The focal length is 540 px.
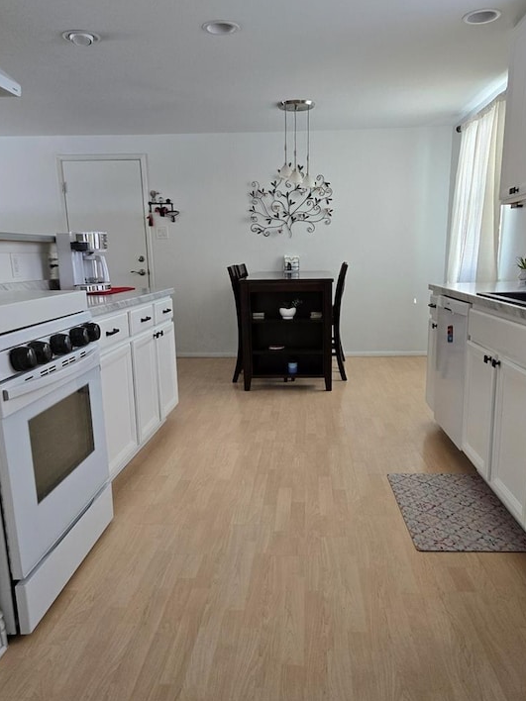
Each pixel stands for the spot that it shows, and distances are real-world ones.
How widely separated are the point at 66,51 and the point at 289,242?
282cm

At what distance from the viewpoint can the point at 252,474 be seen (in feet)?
8.94

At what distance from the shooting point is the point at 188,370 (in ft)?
17.0

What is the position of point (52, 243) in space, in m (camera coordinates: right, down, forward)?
(-1.15, -0.58, 2.98)

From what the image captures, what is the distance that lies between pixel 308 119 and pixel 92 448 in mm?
3930

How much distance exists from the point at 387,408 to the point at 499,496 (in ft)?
5.54

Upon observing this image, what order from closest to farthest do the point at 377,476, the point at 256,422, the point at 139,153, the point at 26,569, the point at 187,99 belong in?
the point at 26,569 < the point at 377,476 < the point at 256,422 < the point at 187,99 < the point at 139,153

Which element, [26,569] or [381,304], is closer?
[26,569]

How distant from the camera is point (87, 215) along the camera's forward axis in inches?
224

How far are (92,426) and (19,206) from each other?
4.49 meters

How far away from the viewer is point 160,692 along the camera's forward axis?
4.42ft

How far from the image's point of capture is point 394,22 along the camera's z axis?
2.80 meters

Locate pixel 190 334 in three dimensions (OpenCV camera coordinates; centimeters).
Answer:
(-78, -17, 579)

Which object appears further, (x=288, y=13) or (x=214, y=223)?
(x=214, y=223)

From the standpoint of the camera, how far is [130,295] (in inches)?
113

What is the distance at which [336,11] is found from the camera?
105 inches

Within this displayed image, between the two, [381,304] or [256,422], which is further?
[381,304]

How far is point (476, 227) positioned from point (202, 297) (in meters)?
2.76

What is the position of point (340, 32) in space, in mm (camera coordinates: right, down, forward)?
(412, -1686, 2910)

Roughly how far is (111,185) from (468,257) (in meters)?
3.59

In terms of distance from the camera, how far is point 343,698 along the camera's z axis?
131 centimetres

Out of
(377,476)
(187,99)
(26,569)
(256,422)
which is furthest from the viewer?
(187,99)

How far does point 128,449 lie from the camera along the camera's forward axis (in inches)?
103
